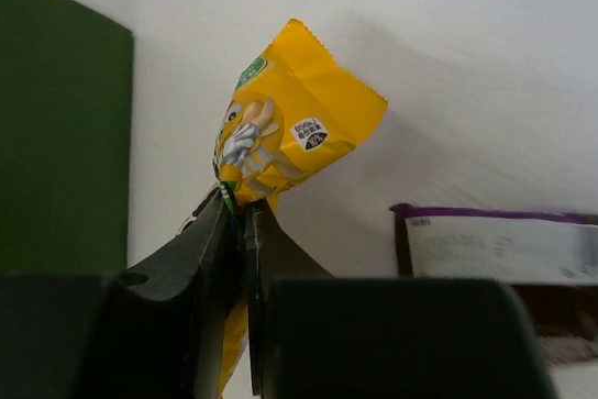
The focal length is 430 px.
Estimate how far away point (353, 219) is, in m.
0.18
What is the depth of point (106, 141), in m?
0.25
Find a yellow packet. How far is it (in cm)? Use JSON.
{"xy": [299, 112], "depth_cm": 12.4}
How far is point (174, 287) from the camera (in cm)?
6.9
